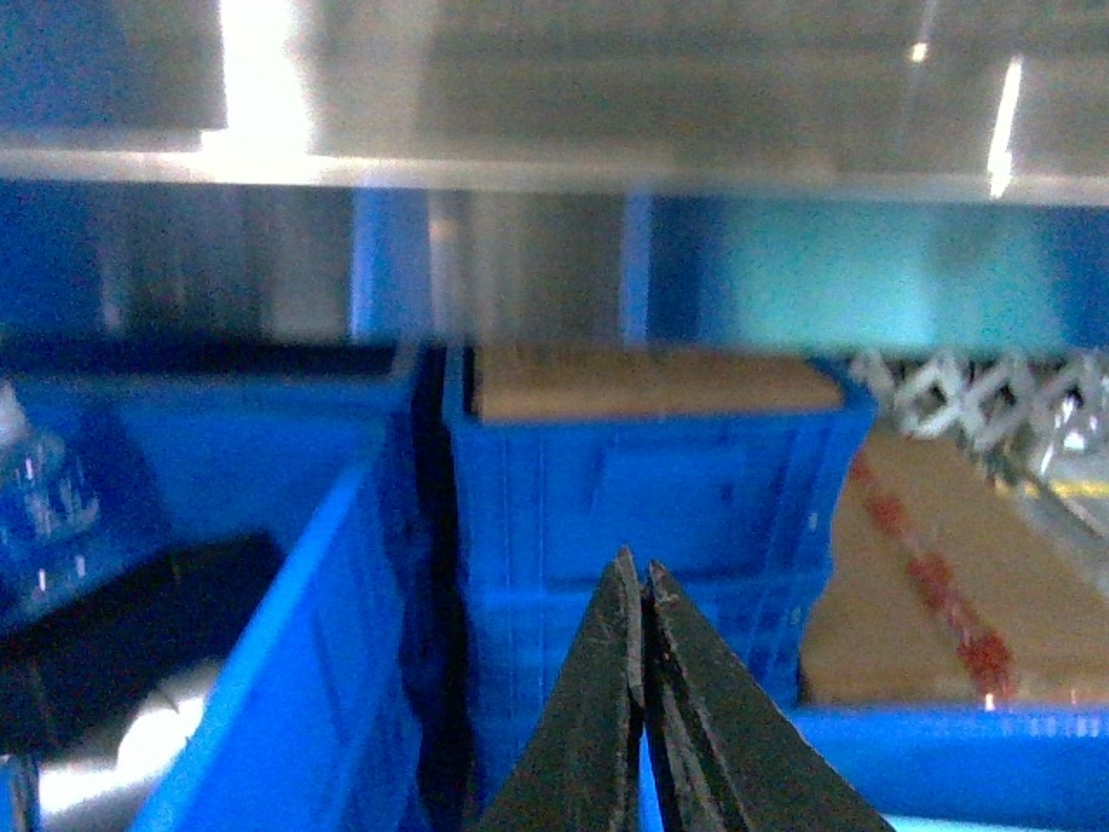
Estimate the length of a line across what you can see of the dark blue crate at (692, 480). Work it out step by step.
Physical size ≈ 30.5 cm
Edge pixels: (456, 470), (839, 487)
Apparent size = sqrt((839 - 456)^2 + (487 - 470)^2) = 383 px
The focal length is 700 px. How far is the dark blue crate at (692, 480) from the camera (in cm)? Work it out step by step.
Depth = focal length * physical size / apparent size = 700 * 30.5 / 383 = 55.7 cm
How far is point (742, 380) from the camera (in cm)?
57.8
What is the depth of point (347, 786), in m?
0.45
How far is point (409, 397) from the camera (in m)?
0.54
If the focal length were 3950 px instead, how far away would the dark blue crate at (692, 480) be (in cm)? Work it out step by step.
Depth = focal length * physical size / apparent size = 3950 * 30.5 / 383 = 314.6 cm
